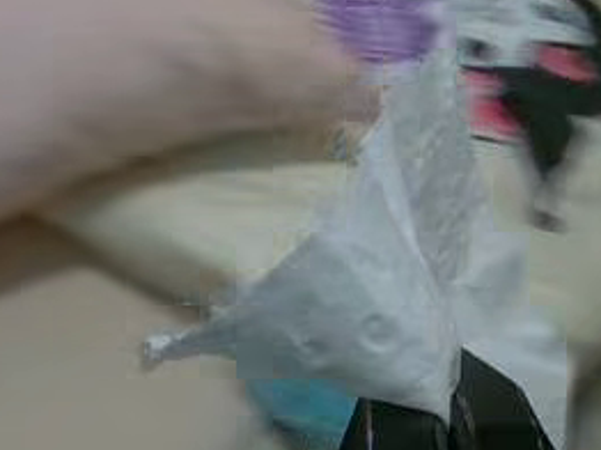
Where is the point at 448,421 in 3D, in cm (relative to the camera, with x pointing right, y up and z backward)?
(1.4, -1.9, -8.6)

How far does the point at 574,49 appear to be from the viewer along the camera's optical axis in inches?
23.00

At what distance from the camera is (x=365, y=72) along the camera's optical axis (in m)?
0.489

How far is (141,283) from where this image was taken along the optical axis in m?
0.487

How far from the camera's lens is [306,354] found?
9.1 cm

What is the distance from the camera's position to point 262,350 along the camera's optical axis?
0.094 meters

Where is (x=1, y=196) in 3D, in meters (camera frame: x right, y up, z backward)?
(-0.140, 0.013, -0.443)

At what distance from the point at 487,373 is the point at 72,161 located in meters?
0.385

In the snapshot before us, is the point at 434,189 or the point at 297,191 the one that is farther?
the point at 297,191

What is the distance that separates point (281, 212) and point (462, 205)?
1.155 ft

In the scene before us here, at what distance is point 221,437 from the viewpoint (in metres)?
0.453

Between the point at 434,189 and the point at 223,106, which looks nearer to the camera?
the point at 434,189

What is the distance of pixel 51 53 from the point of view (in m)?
0.453

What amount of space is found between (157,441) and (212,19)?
206 millimetres

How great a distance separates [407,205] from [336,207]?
0.041 ft

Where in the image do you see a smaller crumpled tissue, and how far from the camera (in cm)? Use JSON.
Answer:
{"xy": [384, 283], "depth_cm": 8.9}

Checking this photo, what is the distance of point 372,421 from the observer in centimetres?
8.6

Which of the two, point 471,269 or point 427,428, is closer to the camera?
point 427,428
